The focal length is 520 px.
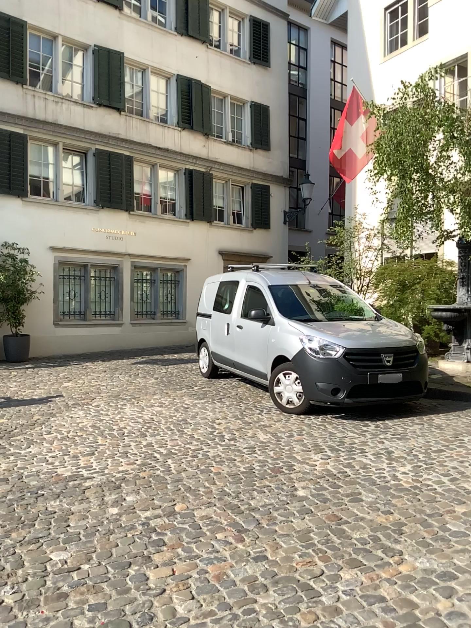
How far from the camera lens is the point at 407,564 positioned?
8.68 feet

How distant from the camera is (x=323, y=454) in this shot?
14.4 ft

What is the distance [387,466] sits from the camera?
13.3 feet

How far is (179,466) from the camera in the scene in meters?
4.18

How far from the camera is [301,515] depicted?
127 inches

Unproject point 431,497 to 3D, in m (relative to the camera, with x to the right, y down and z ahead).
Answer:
(1.28, 1.22, 3.41)

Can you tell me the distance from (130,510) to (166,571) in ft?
2.67

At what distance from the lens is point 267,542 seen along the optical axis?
9.54 feet

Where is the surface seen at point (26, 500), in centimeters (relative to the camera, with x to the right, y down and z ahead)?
(-143, 129, 357)

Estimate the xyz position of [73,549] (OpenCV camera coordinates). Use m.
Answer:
(-0.90, 1.32, 2.90)

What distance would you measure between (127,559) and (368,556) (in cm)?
127

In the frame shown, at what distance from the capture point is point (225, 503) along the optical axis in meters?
3.45

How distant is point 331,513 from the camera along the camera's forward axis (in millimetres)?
3250

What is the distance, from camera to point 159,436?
498cm
